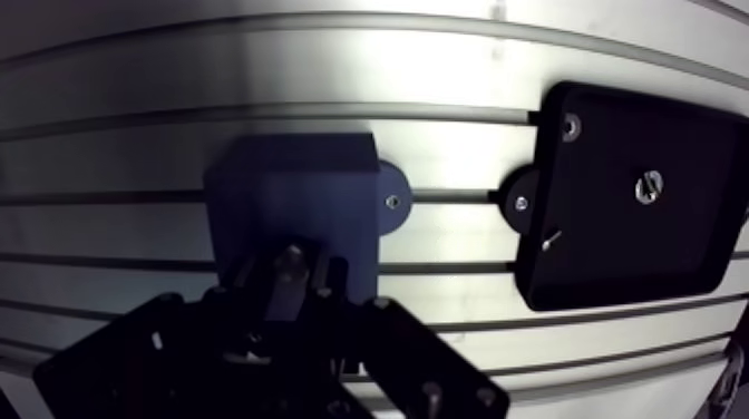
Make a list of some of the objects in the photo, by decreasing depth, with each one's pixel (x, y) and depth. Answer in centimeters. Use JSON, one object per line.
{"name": "black plastic tray", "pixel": [639, 197], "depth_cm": 24.6}
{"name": "metal screw", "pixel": [649, 186], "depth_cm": 24.0}
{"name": "metal screw", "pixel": [572, 125], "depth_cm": 22.7}
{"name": "metal screw", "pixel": [291, 265], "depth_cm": 17.2}
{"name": "metal screw", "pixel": [434, 392], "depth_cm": 9.4}
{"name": "metal screw", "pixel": [487, 396], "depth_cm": 9.1}

